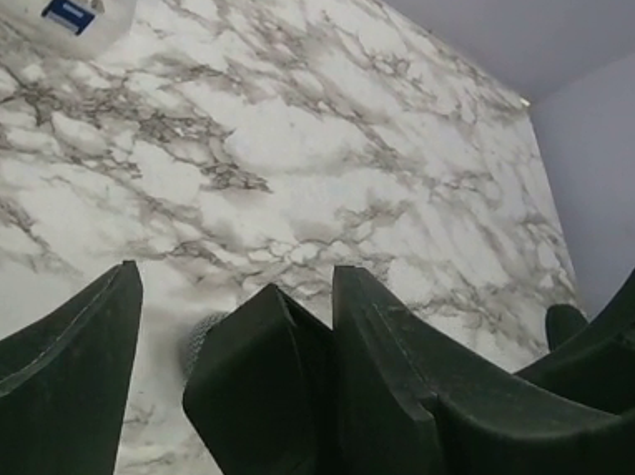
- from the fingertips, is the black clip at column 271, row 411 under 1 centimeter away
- No.
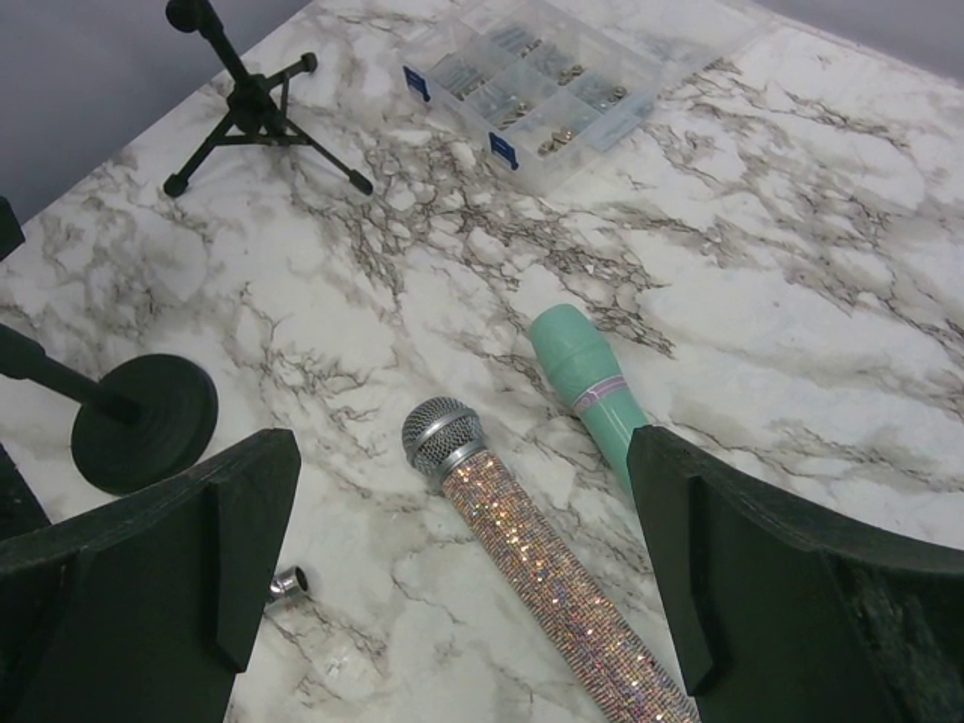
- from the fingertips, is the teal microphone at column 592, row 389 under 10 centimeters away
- No.
